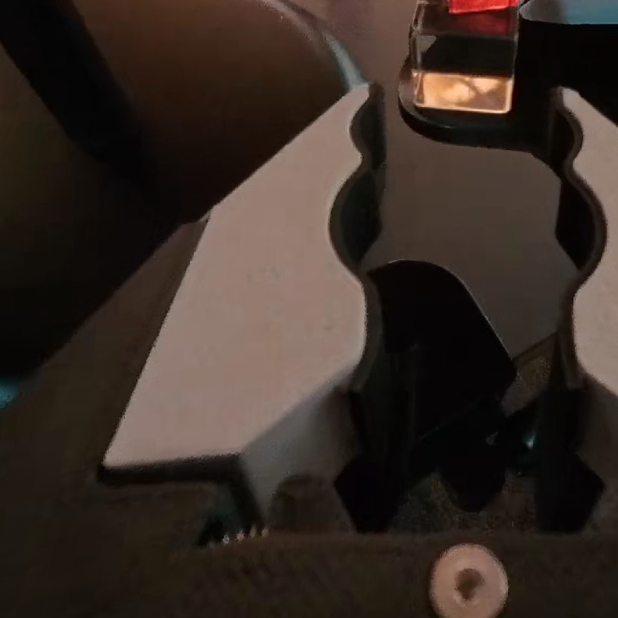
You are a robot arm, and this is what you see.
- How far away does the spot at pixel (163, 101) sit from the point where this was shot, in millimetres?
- about 309 millimetres
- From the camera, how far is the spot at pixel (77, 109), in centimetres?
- about 27.7 centimetres
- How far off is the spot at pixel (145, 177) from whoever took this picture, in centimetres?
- about 29.5 centimetres
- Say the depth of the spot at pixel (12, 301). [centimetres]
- about 28.3 centimetres
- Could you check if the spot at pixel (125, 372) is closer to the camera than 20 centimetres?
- yes
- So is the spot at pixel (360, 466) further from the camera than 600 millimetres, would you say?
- no
